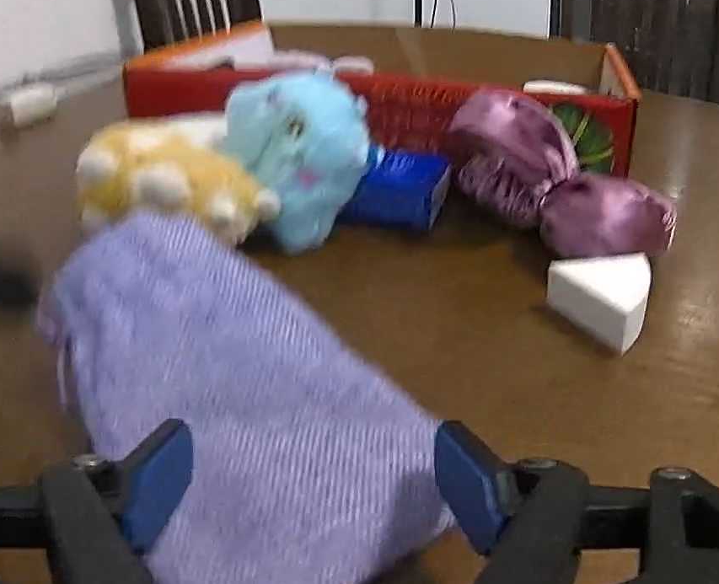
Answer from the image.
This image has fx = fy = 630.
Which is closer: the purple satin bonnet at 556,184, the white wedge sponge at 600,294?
The white wedge sponge.
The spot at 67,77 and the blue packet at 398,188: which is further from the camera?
The spot at 67,77.
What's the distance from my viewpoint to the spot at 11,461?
179 mm.
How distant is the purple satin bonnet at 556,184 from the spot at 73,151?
369 mm.
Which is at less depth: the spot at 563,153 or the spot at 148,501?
The spot at 148,501.
